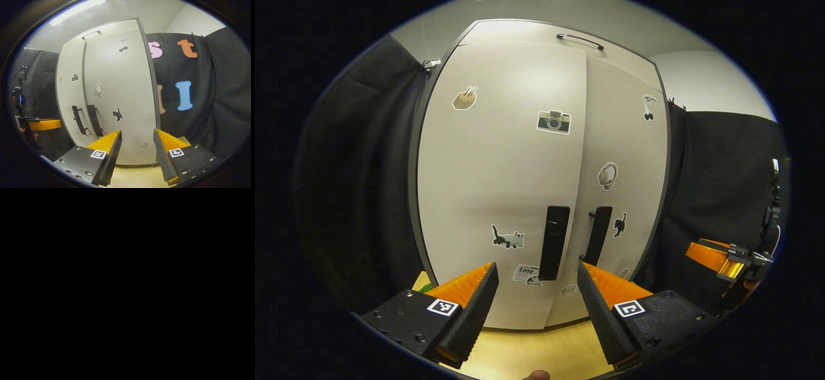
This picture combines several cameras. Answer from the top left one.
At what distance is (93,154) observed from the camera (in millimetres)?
61

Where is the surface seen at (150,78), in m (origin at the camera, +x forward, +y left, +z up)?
(0.295, -0.092, 0.067)

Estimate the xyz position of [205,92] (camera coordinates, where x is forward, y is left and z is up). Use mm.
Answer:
(514, -742, 26)

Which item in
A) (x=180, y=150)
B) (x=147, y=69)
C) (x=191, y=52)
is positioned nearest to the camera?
(x=180, y=150)

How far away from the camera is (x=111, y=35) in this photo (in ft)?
1.075

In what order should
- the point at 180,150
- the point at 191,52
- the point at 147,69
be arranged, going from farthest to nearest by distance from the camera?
the point at 191,52 > the point at 147,69 > the point at 180,150

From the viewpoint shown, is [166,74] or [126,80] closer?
[126,80]

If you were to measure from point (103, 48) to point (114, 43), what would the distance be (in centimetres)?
5.5

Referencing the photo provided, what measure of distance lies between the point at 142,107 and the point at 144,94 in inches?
2.35

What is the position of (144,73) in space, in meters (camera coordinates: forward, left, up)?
(0.299, -0.069, 0.088)

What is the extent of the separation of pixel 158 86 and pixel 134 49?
55.3 cm

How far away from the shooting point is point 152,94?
29.7 cm

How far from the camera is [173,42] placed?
2.049 feet

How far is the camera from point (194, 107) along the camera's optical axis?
587mm

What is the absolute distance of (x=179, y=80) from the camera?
2.123 feet

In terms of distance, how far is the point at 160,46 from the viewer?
0.701 metres

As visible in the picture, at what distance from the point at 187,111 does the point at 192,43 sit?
33.16 inches

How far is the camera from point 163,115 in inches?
29.69

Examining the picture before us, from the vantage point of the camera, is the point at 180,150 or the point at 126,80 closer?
the point at 180,150

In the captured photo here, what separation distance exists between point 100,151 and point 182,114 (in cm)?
84.6

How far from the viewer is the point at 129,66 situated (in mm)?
309
